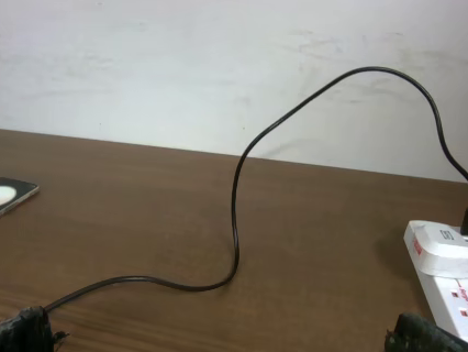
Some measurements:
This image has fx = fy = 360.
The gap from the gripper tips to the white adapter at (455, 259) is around 31.2cm.
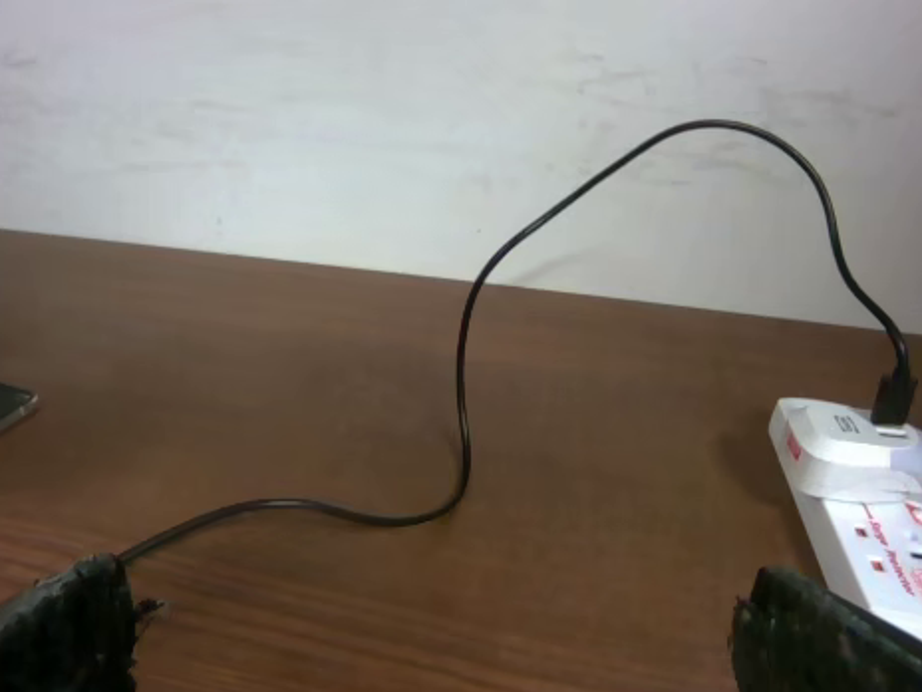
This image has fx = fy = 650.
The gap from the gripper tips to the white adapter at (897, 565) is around 29.8cm.
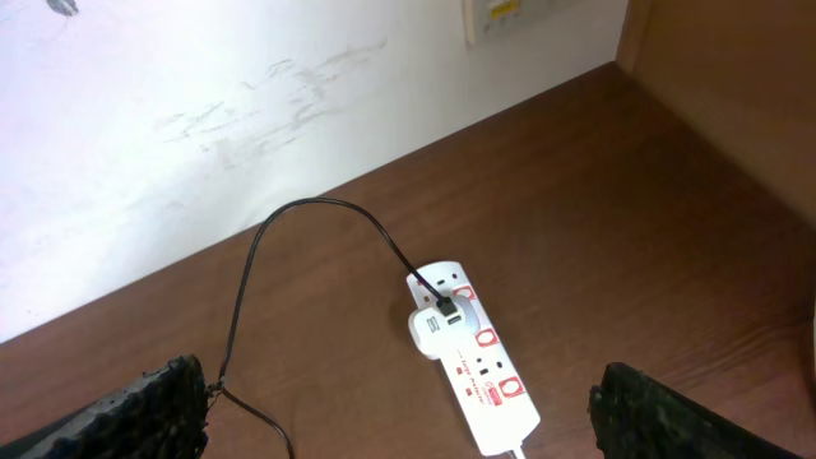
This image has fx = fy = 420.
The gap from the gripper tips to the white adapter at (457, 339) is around 33.4cm.
